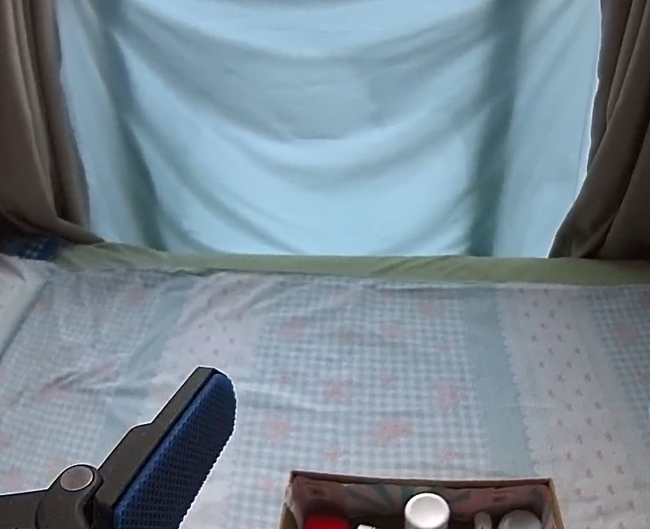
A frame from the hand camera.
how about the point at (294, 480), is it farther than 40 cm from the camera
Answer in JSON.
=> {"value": true}
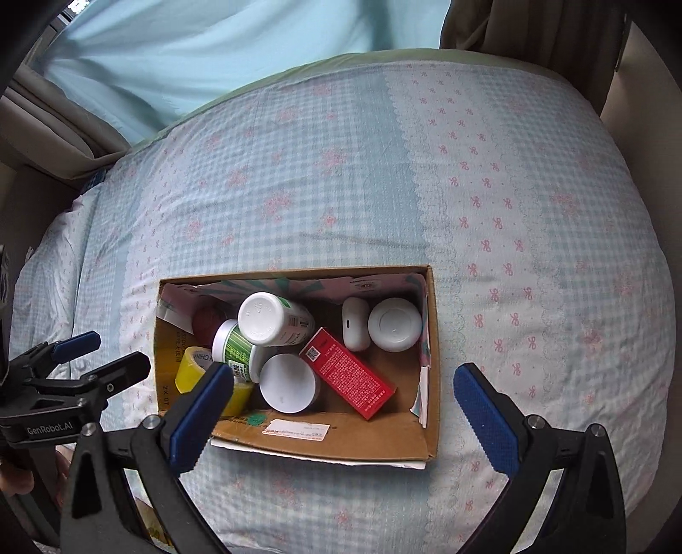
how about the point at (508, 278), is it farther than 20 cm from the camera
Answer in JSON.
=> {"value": true}
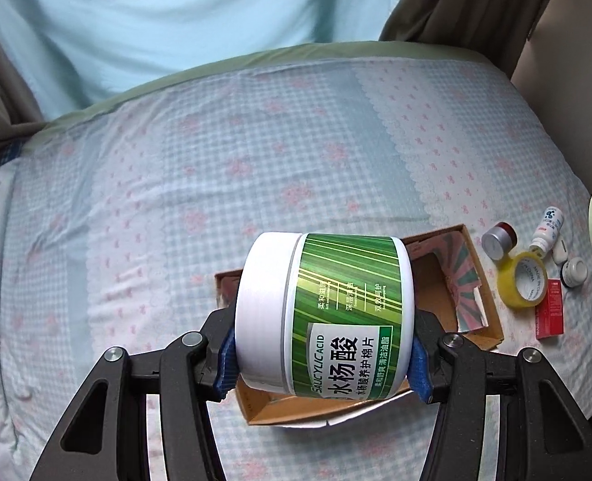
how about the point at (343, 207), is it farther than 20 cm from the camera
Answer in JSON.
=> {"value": true}
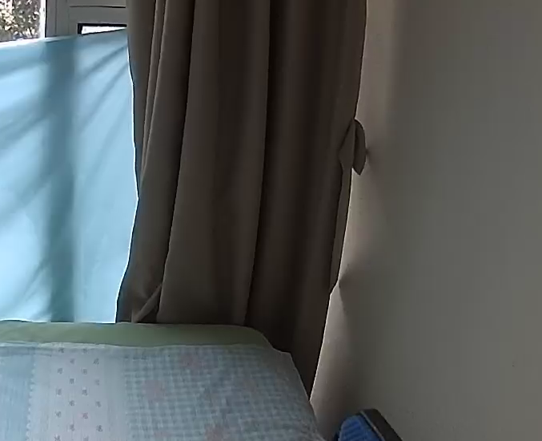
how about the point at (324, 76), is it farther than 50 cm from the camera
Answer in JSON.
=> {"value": true}
